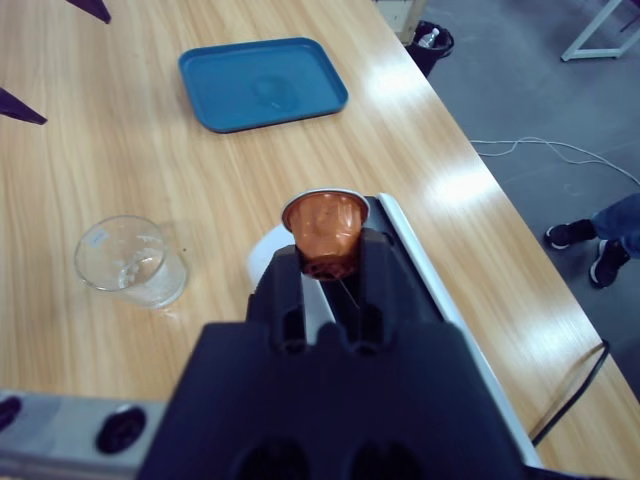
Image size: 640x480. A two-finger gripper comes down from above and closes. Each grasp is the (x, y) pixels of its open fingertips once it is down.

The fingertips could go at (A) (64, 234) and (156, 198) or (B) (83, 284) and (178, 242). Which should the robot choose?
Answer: B

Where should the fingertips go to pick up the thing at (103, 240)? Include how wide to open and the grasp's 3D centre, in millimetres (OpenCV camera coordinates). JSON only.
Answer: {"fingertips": [[91, 298], [170, 228]], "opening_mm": 90, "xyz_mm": [-183, 6, 277]}

